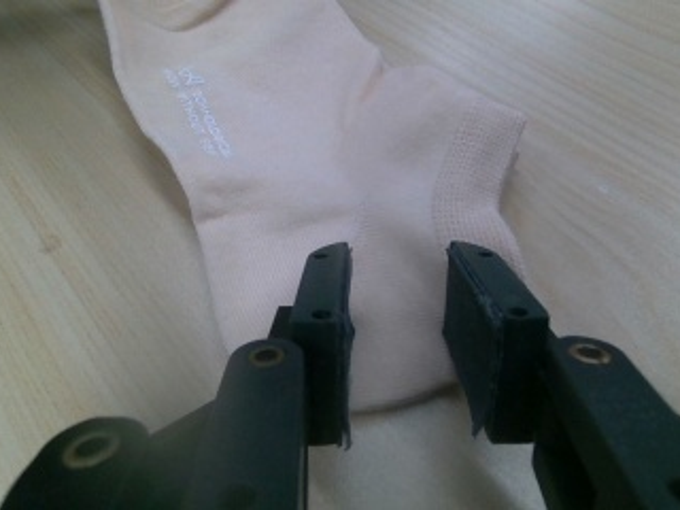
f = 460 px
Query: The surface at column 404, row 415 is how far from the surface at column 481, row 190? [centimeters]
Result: Around 5.5 cm.
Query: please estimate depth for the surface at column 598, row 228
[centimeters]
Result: Around 12.8 cm.
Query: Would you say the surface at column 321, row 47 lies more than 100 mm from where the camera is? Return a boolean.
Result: True
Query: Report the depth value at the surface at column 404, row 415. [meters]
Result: Around 0.102 m.
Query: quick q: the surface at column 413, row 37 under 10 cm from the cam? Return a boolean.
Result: False
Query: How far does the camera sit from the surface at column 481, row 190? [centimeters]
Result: Around 11.0 cm.
